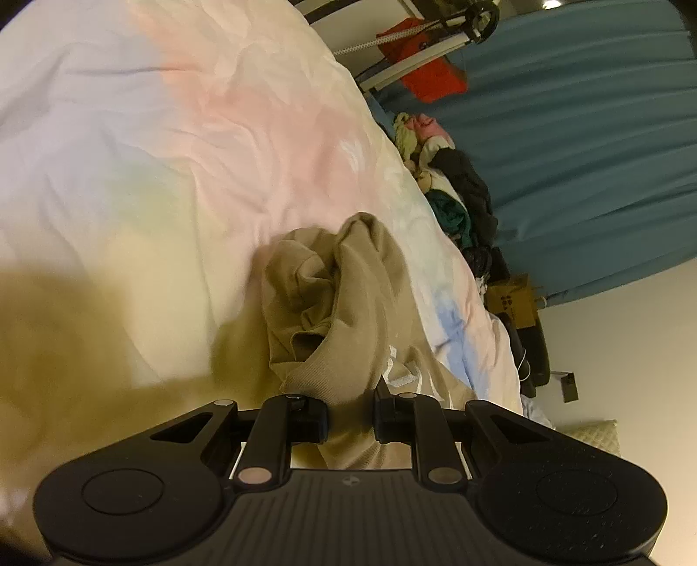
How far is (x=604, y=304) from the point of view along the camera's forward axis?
1.664 meters

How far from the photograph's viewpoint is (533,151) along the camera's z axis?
4.320 ft

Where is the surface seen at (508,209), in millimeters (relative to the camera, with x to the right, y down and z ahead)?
(849, -509, 1538)

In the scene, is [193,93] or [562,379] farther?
[562,379]

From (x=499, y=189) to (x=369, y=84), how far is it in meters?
0.974

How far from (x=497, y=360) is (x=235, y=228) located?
2.329 feet

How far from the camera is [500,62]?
3.419 ft

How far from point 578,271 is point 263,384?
7.131ft

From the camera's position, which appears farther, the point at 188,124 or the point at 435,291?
the point at 435,291

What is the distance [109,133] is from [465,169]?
123.2 cm

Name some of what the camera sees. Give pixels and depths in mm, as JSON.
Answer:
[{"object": "bed", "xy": [196, 144], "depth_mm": 189}]

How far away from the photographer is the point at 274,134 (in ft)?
0.868

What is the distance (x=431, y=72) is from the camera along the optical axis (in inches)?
36.11

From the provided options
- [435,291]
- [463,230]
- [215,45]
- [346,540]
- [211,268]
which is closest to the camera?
[346,540]

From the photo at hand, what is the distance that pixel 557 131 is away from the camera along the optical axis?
119.7cm

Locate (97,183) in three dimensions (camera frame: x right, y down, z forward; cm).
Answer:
(-13.6, -6.5, 12.5)

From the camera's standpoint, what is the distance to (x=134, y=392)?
12.5 cm

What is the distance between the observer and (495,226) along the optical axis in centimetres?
126.7
